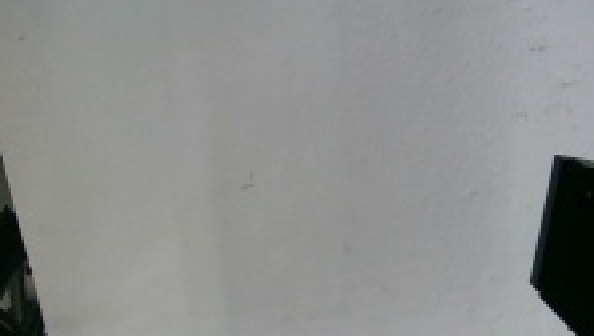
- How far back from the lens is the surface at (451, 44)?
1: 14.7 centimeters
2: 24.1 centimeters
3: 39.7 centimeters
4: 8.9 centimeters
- 2
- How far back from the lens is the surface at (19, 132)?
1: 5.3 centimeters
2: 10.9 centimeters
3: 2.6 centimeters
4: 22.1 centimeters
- 4
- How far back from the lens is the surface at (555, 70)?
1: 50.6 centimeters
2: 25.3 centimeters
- 2
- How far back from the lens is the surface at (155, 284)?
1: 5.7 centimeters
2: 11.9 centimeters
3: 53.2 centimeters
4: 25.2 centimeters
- 4
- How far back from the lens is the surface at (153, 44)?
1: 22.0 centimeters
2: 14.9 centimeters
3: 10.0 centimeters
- 1
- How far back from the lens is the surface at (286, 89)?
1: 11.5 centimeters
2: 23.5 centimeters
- 2
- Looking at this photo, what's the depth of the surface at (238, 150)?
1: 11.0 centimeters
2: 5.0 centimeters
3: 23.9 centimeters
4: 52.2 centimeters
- 3
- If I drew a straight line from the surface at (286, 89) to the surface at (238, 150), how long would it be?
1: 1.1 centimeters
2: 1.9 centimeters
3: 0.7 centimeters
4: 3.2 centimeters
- 4
